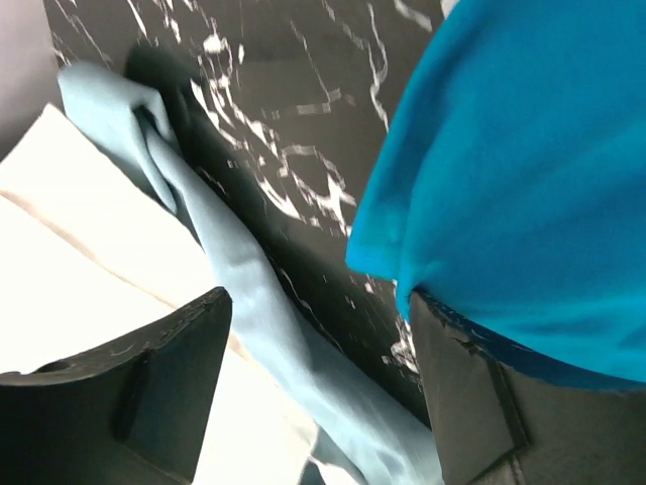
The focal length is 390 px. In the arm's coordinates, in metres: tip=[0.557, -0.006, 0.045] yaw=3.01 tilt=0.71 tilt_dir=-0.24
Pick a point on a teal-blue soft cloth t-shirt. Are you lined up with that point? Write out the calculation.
Teal-blue soft cloth t-shirt: at (503, 206)
Where the gripper would land if it went straight down: (350, 269)
Offset right in the image ≈ 0.044 m
Offset up in the image ≈ 0.052 m
Image right, in the arm's axes = (cos(yaw), sin(yaw)) = (cos(3.01), sin(3.01)) = (-0.991, 0.131)
Image up, in the arm's axes = (-sin(yaw), cos(yaw)) = (-0.131, -0.991)
Move = offset right × image right + offset up × image up = 0.044 × (-0.991, 0.131) + 0.052 × (-0.131, -0.991) = (-0.050, -0.046) m
Target = tip + move = (0.557, -0.006) + (-0.050, -0.046) = (0.507, -0.052) m
Length of the move = √((-0.050)² + (-0.046)²) = 0.068 m
Lined up (within 0.02 m)? 0.068 ≥ 0.02, so no
